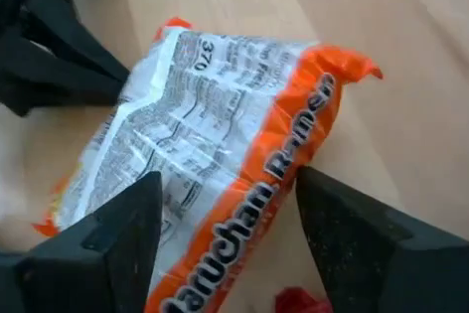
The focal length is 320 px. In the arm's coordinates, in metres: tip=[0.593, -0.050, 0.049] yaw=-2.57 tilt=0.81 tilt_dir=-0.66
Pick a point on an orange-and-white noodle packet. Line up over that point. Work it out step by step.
Orange-and-white noodle packet: at (197, 163)
Spot straight below the gripper: (228, 189)
Offset right in the picture ≈ -0.011 m
Offset up in the picture ≈ 0.011 m
Picture right, in the arm's axes = (cos(yaw), sin(yaw)) = (cos(-2.57), sin(-2.57)) = (-0.841, -0.541)
Picture up, in the arm's axes = (-sin(yaw), cos(yaw)) = (0.541, -0.841)
Move = offset right * picture right + offset up * picture up = -0.011 * (-0.841, -0.541) + 0.011 * (0.541, -0.841) = (0.015, -0.003) m
Goal = tip + move = (0.593, -0.050) + (0.015, -0.003) = (0.608, -0.053) m
Distance to move = sqrt(0.015^2 + (-0.003)^2) = 0.015 m
Lined up before the move (within 0.02 m)? 0.015 < 0.02, so yes
